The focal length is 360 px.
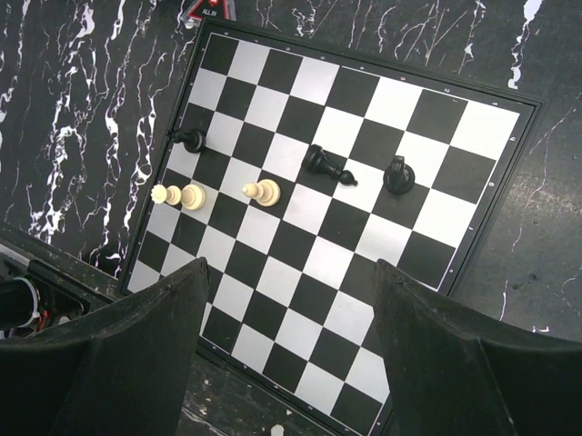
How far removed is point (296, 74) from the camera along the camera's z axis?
1.046 feet

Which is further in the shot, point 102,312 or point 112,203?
point 112,203

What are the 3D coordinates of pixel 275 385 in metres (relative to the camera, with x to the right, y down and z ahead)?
(-0.014, 0.152, 0.329)

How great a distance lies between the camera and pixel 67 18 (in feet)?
1.500

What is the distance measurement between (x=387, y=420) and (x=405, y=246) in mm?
146

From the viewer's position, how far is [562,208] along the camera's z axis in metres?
0.262

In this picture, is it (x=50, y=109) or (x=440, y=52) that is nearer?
(x=440, y=52)

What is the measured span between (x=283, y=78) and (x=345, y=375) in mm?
269

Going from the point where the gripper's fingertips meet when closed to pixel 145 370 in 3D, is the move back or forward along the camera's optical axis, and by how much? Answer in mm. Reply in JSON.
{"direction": "back", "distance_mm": 63}

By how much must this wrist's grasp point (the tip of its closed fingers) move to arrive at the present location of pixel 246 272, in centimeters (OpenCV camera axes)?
(-4.1, 2.8, 18.9)

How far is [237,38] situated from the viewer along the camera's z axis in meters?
0.342

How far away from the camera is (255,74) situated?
1.096ft

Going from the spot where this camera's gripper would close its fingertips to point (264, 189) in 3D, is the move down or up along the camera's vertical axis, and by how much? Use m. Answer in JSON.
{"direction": "up", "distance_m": 0.048}

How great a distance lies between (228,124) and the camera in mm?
344

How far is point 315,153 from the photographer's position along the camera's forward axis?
0.950 ft

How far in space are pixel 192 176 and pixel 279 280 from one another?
0.138 m

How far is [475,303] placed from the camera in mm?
284

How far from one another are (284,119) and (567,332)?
0.925 feet

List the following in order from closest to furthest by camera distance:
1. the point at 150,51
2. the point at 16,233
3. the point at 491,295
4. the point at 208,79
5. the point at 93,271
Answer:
the point at 491,295
the point at 208,79
the point at 150,51
the point at 93,271
the point at 16,233

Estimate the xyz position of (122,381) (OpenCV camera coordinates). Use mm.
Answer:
(-36, 34, 75)

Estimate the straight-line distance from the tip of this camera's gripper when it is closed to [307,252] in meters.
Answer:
0.167

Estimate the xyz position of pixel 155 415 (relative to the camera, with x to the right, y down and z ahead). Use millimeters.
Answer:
(-36, 51, 93)

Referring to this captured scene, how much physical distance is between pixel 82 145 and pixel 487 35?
1.498 ft

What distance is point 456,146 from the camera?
0.887ft

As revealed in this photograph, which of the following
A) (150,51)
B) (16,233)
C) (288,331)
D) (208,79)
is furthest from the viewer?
(16,233)

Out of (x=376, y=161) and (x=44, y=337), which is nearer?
(x=44, y=337)

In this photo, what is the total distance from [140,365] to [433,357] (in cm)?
6.9
